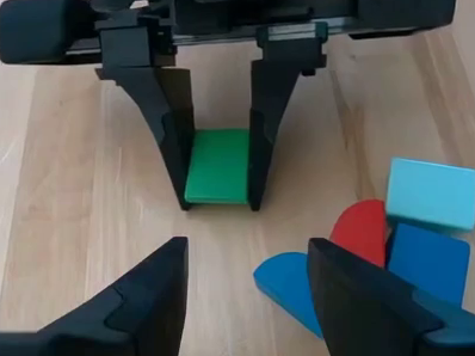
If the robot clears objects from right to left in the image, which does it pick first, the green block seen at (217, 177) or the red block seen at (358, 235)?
the red block
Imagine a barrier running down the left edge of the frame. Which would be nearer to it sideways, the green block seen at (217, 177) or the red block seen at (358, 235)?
the green block
